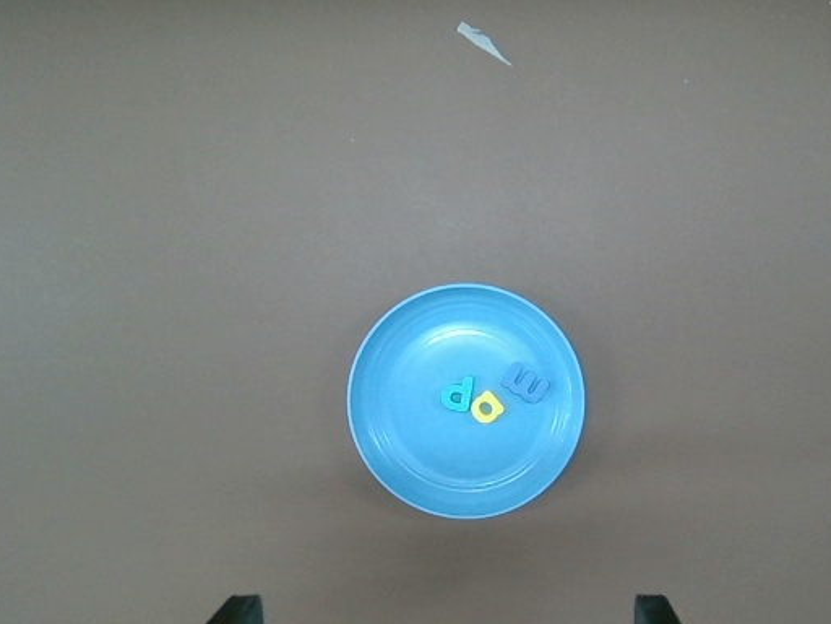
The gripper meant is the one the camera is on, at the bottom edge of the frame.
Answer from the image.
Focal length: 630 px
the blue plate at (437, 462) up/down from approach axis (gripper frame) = 50 millimetres down.
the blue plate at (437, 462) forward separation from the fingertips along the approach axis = 380 millimetres.
